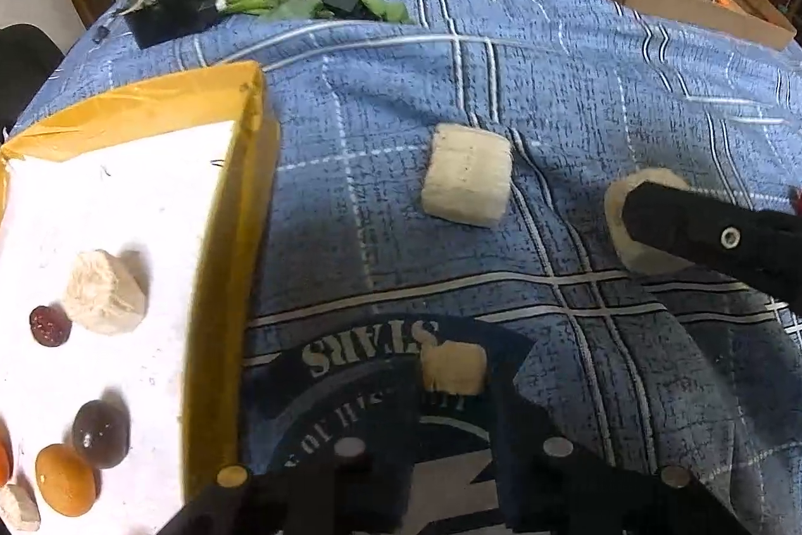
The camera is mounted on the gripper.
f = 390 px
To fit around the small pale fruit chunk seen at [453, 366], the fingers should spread 2 centimetres.
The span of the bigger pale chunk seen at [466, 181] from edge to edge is 3 centimetres.
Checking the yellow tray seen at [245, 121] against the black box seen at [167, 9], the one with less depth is the yellow tray.
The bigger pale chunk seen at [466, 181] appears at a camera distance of 13 centimetres.
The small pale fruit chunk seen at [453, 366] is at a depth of 12 centimetres.
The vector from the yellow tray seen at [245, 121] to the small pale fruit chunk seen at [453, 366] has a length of 11 centimetres.
